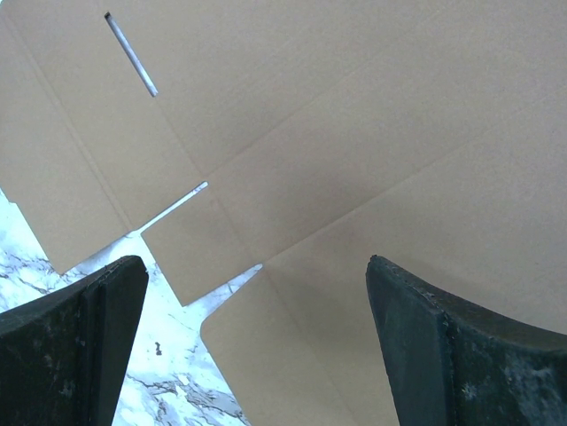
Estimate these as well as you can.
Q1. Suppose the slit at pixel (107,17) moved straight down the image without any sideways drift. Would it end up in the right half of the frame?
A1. No

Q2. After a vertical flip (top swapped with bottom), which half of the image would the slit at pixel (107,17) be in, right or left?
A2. Left

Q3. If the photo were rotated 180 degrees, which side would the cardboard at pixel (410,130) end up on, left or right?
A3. Left

